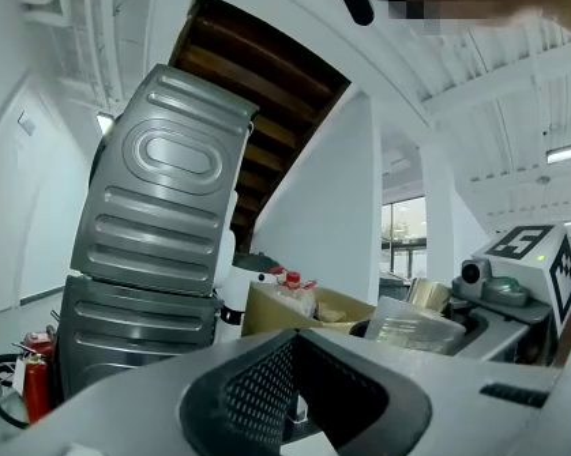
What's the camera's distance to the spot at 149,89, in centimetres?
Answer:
61.8 cm.
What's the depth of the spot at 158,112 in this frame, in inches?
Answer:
25.1 in.
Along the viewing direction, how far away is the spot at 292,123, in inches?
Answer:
66.4 in.
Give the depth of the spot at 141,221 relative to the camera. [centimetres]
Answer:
59.3 cm.
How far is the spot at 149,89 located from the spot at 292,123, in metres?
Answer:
1.274 m.
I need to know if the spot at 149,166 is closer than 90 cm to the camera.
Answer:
Yes.
